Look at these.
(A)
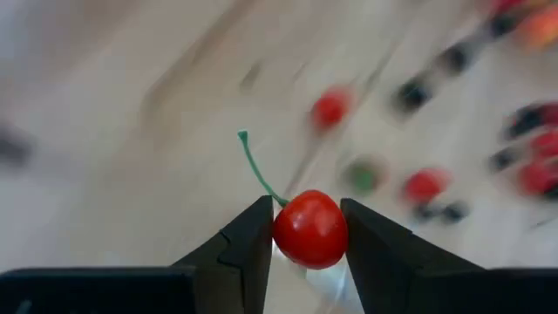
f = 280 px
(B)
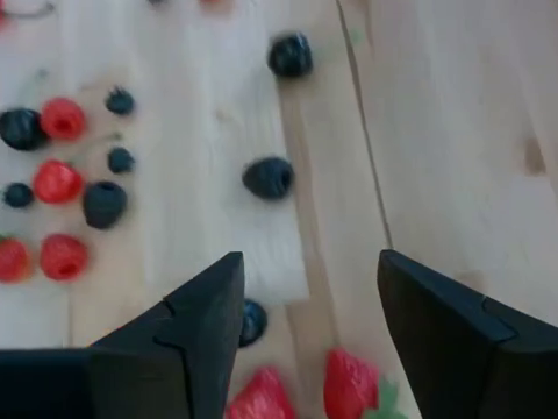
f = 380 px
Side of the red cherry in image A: right.
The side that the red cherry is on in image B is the left.
